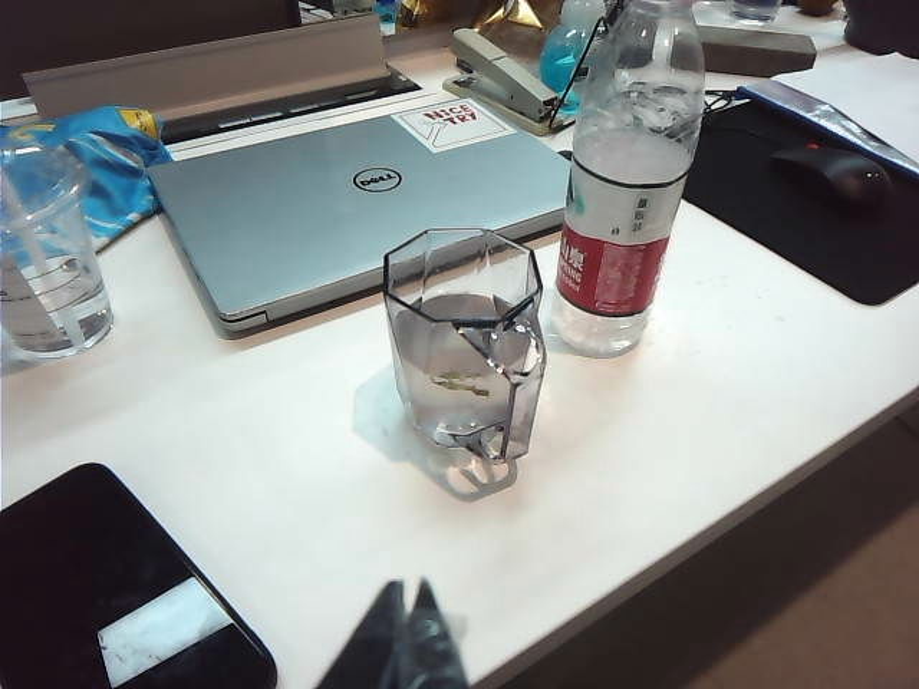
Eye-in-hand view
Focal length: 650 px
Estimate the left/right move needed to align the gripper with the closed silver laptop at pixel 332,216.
Close to 10.2 cm to the left.
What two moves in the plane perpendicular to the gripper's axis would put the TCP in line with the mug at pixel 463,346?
Move the gripper 0.3 cm to the right and 6.4 cm down.
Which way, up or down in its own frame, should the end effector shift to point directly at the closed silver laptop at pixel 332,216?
Move down.
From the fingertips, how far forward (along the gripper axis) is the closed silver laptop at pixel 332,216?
The closed silver laptop at pixel 332,216: 42.1 cm.
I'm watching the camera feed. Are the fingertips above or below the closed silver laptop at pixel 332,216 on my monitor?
The fingertips appear below the closed silver laptop at pixel 332,216 in the photo.
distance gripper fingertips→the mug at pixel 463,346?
About 20.5 cm.
